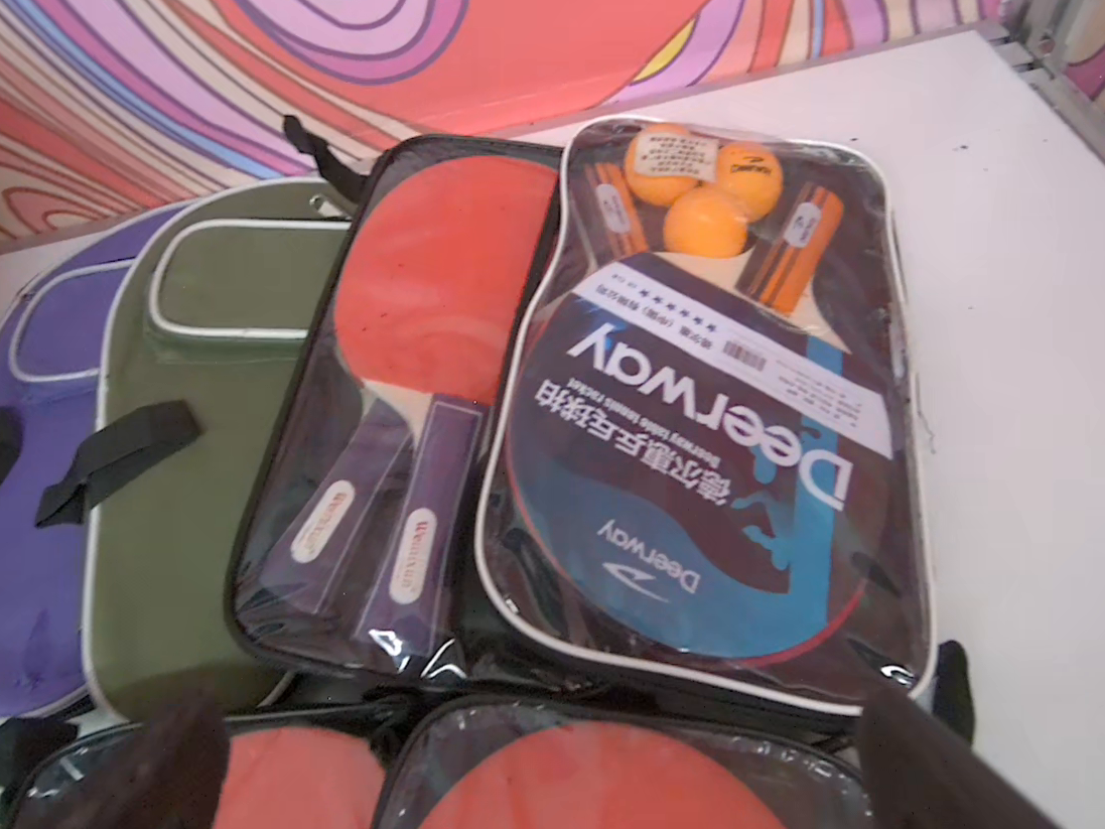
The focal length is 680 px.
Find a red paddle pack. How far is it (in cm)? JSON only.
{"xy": [343, 599], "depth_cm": 25.6}
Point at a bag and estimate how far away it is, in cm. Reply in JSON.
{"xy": [700, 540], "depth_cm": 24.8}
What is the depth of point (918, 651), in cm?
23.7
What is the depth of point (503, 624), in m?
0.240
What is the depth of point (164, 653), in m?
0.272
